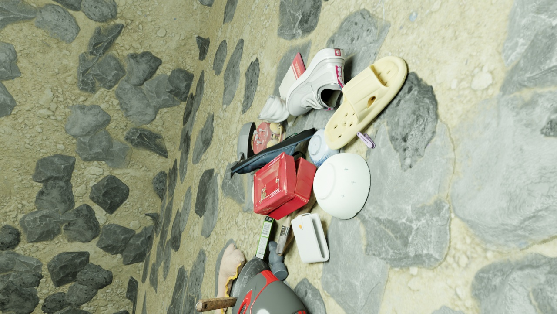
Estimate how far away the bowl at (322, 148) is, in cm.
102.5
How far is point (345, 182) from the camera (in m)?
0.87
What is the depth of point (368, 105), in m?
0.85
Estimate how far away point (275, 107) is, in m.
1.24
